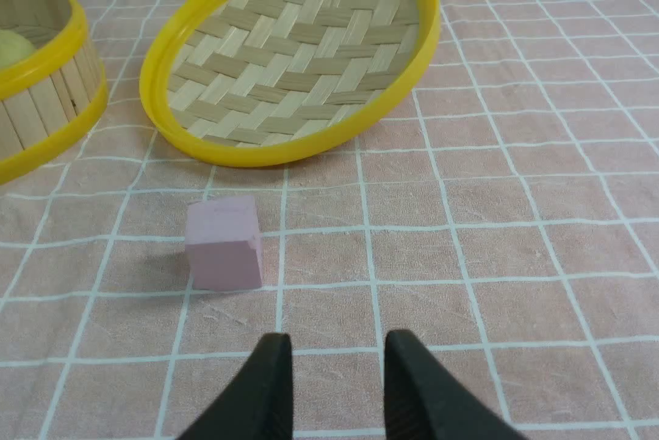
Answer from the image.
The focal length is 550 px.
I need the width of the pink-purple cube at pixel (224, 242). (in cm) 3.7 centimetres
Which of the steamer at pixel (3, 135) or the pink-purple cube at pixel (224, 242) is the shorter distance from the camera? the pink-purple cube
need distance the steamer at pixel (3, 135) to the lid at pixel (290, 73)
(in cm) 19.6 centimetres
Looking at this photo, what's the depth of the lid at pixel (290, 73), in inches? 16.2 inches
